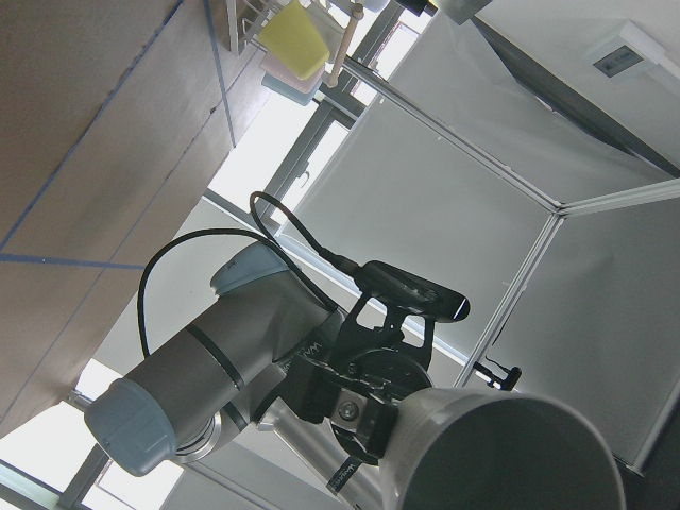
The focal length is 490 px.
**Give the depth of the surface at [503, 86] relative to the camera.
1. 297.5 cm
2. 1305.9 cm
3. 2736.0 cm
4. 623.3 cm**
1.

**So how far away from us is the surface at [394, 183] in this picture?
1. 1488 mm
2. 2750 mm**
2.

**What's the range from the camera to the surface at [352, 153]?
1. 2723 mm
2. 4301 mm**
1.

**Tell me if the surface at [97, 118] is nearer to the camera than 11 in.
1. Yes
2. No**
2.

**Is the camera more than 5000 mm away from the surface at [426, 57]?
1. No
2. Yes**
1.

